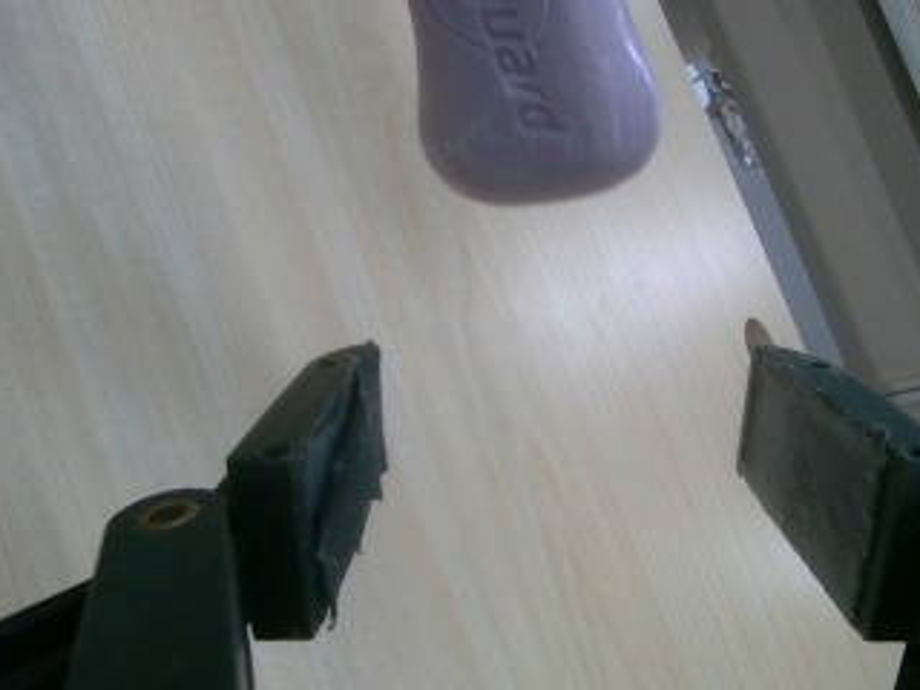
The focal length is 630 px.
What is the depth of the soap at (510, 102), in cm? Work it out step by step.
Actual span ≈ 4.7 cm
Opposite edges: (418, 102), (656, 102)
Span in pixels = 656 − 418 = 238 px
Depth = focal length × actual span ÷ span in pixels = 630 × 4.7 ÷ 238 = 12.4 cm
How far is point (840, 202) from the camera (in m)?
0.98
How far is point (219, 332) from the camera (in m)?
0.18
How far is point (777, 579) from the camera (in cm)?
37.9
